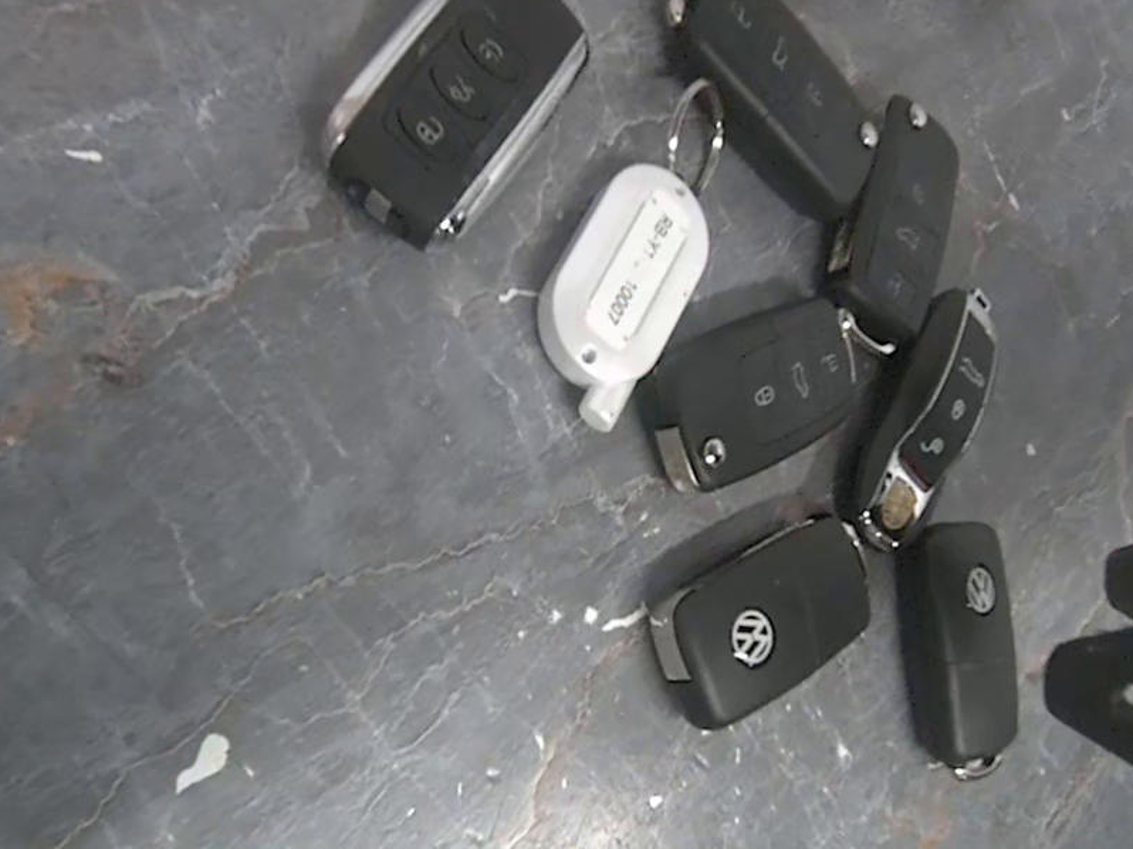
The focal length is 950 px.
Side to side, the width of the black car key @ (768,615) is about three centimetres.
